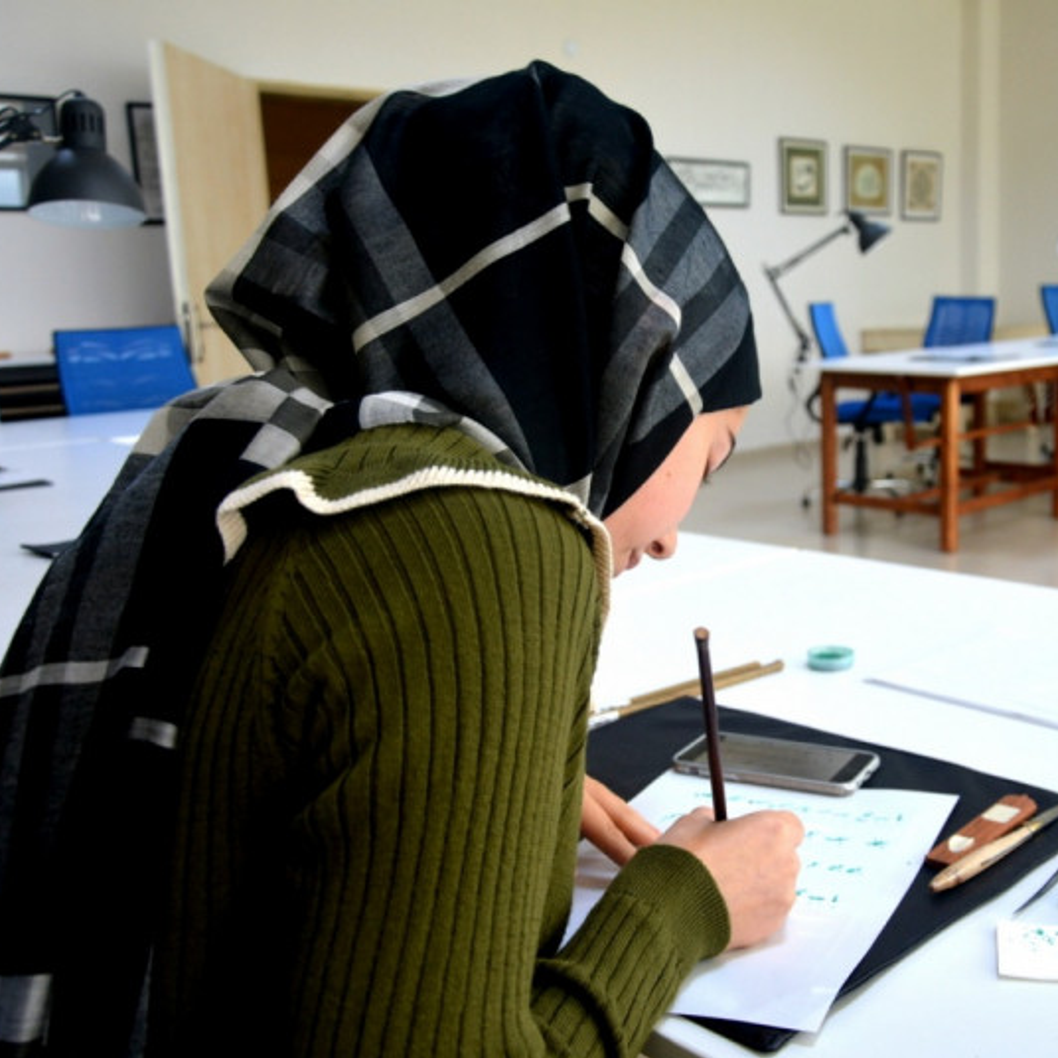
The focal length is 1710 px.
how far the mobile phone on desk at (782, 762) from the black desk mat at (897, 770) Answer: 7.9cm
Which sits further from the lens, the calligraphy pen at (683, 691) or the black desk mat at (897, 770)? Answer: the calligraphy pen
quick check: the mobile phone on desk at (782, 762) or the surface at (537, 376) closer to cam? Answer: the surface at (537, 376)
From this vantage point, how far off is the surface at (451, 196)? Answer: 89.6cm
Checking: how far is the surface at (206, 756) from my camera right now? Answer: 82.5cm
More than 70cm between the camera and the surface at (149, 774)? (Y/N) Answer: Y
